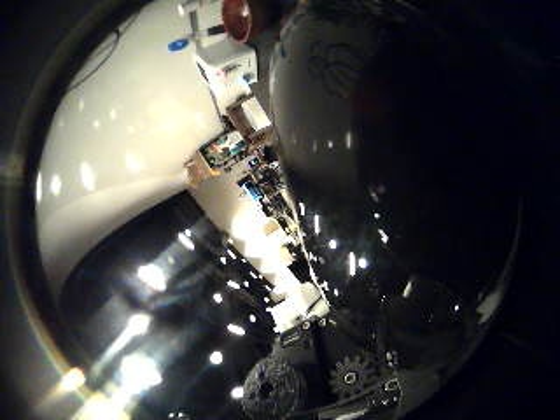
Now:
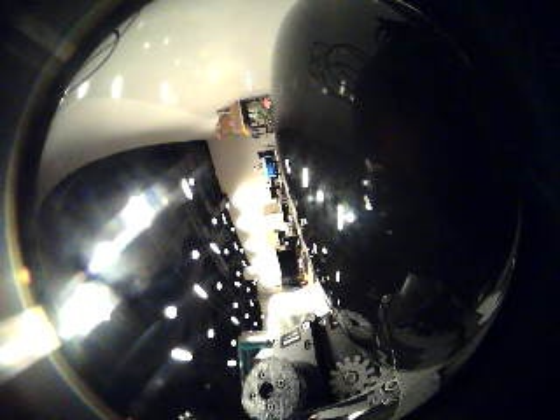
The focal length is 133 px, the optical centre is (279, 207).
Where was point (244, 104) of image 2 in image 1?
[203, 150]
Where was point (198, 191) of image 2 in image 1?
[197, 239]
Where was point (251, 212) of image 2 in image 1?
[254, 238]
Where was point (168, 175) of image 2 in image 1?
[165, 235]
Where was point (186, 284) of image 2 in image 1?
[220, 328]
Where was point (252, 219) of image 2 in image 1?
[258, 243]
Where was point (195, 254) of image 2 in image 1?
[217, 297]
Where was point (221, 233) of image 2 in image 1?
[234, 268]
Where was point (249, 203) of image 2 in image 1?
[249, 231]
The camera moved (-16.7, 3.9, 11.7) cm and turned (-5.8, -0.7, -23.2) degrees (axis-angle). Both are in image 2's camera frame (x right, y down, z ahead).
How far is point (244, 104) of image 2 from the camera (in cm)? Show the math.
In image 1: (203, 150)
Lens distortion: too large to triangulate
Depth ≈ 157.6 cm
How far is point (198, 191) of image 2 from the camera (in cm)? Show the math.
In image 1: (197, 239)
Lens distortion: too large to triangulate
Depth ≈ 406.8 cm
